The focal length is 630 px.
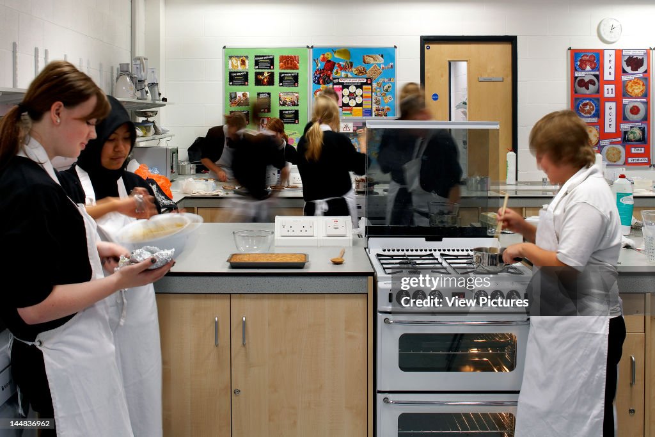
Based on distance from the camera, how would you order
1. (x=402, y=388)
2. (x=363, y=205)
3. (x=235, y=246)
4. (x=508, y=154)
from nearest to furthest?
1. (x=402, y=388)
2. (x=235, y=246)
3. (x=363, y=205)
4. (x=508, y=154)

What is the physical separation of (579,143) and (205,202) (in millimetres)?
3464

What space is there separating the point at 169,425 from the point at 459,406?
45.3 inches

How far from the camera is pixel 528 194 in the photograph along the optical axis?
16.7ft

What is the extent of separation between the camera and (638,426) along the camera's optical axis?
2.52 metres

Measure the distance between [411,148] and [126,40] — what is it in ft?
12.5

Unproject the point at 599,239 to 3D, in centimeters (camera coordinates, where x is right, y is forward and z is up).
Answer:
(87, 203, -7)

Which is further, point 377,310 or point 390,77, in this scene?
point 390,77

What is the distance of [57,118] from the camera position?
160cm

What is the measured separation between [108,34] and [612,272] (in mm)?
4535

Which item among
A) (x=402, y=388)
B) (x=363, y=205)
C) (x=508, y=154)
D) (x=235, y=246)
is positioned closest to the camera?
(x=402, y=388)

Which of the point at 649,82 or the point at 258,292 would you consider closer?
the point at 258,292

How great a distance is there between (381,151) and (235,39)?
147 inches

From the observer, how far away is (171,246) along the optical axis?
6.22 ft

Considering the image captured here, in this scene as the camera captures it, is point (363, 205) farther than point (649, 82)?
No

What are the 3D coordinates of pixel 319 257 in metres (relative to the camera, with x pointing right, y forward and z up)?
(-0.03, 2.75, -0.17)

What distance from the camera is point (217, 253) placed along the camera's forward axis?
2852 mm

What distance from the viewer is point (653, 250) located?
101 inches

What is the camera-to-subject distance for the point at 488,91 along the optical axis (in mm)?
6230

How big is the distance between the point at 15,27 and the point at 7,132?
255 cm

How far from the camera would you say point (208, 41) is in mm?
6223

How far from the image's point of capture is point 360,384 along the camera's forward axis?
8.21 feet

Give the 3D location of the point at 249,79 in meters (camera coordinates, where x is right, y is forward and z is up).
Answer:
(-0.77, 6.26, 1.37)
